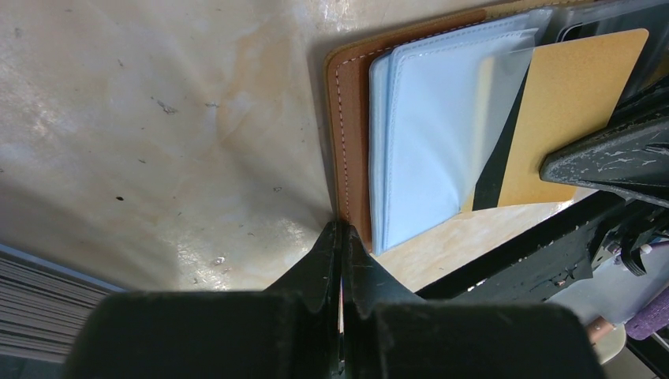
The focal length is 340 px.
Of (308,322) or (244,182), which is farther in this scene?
(244,182)

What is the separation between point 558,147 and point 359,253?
0.105 metres

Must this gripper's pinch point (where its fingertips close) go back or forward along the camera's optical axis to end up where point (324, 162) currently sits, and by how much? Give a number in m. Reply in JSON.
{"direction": "back", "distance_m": 0.024}

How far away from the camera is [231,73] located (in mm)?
92

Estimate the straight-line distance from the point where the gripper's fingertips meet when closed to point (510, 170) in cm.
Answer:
8.3

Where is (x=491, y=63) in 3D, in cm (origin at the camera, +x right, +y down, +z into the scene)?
(5.2, -4.3, 11.6)

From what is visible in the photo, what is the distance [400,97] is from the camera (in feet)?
0.365

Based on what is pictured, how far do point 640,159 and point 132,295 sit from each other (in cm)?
17.3

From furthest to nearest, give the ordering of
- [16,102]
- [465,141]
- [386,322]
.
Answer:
[465,141] → [16,102] → [386,322]

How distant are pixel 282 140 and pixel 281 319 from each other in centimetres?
8.6

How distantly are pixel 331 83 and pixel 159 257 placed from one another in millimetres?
86

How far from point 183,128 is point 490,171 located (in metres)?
0.128

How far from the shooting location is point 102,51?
3.07 inches

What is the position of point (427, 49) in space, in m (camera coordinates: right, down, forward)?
(0.027, -0.043, 0.104)

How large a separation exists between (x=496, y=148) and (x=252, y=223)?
10.6 centimetres

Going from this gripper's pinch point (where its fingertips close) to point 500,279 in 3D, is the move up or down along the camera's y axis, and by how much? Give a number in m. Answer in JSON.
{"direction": "down", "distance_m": 0.052}

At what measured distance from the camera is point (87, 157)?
0.298 ft

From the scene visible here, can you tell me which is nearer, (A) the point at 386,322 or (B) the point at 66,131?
(A) the point at 386,322

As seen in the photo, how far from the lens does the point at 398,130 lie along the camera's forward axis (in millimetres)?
120

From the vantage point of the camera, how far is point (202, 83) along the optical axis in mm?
91

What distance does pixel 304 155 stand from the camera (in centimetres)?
12.0

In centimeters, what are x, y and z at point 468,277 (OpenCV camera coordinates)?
(9.7, 6.6, 25.6)

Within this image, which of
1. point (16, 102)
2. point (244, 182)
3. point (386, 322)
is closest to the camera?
point (386, 322)

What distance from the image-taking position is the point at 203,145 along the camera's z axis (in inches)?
4.02

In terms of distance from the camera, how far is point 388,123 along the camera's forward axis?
0.116 m

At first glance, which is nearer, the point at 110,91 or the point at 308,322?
the point at 308,322

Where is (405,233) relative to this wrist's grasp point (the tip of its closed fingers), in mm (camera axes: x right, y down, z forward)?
(31, 1, 12)
